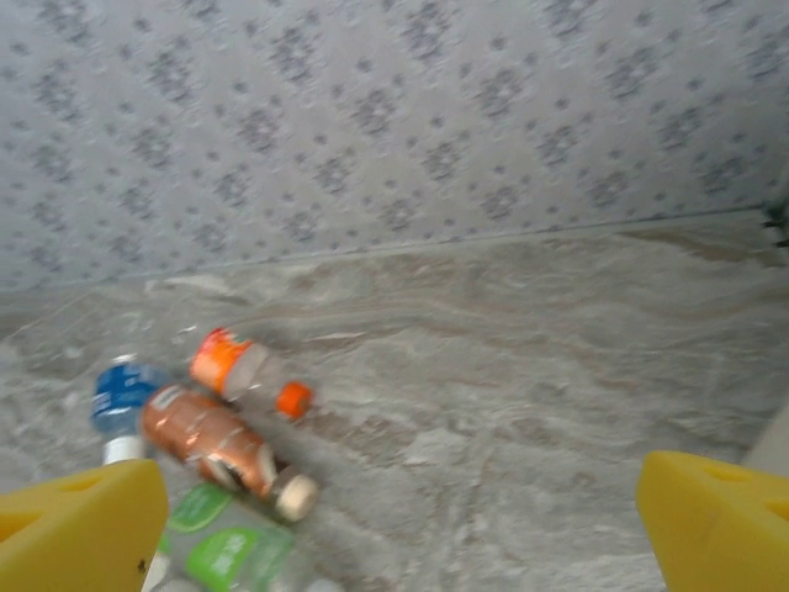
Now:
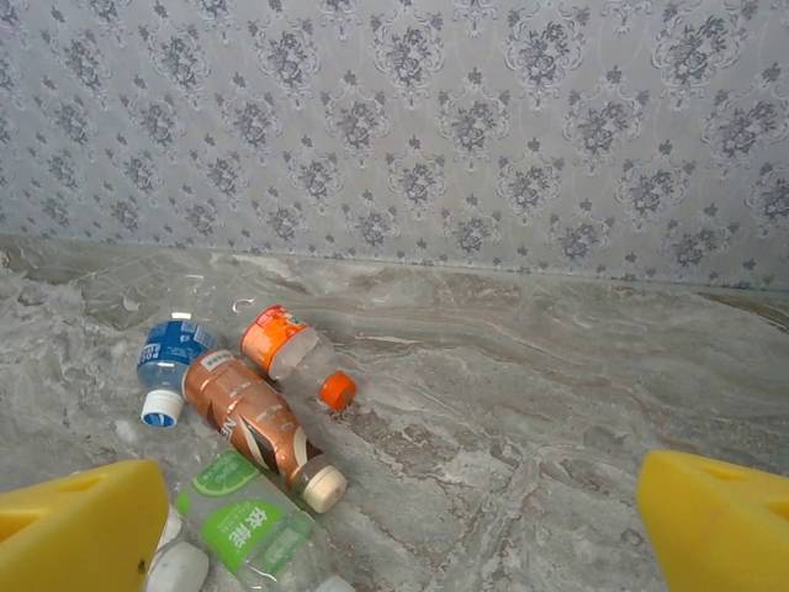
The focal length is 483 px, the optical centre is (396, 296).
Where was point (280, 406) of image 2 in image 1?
[240, 429]
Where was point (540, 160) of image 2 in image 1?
[446, 135]
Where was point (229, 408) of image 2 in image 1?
[188, 444]
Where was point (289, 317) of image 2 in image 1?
[232, 338]
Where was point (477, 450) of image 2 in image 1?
[434, 428]
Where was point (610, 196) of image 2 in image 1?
[520, 157]
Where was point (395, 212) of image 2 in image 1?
[318, 208]
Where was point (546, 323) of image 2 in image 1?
[482, 290]
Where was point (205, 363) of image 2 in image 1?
[157, 403]
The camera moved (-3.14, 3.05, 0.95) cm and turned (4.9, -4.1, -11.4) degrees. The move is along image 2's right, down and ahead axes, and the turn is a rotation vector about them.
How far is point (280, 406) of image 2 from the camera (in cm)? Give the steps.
Match in image 1: (240, 429)
Lens distortion: small
Corrected for the turn = (240, 429) rotated by (-4.9, 4.1, 11.4) degrees = (247, 440)
Disparity in y = 440 - 406 = 34 px
Pixels from centre = 440 - 296 = 144 px
Depth = (focal length * move down - pixels from centre * move ahead) / disparity = (483 * 3.05 - 144 * 0.95) / 34 = (1473.15 - 136.8) / 34 = 1336.35 / 34 = 39.3 cm
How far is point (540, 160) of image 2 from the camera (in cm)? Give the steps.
Match in image 1: (446, 135)
Lens distortion: small
Corrected for the turn = (446, 135) rotated by (-4.9, 4.1, 11.4) degrees = (506, 194)
Disparity in x = 506 - 540 = -34 px
Pixels from centre = 506 - 396 = 110 px
Depth = (focal length * move right - pixels from centre * move ahead) / disparity = (483 * (-3.14) - 110 * 0.95) / (-34) = (-1516.62 - 104.5) / (-34) = -1621.12 / (-34) = 47.7 cm
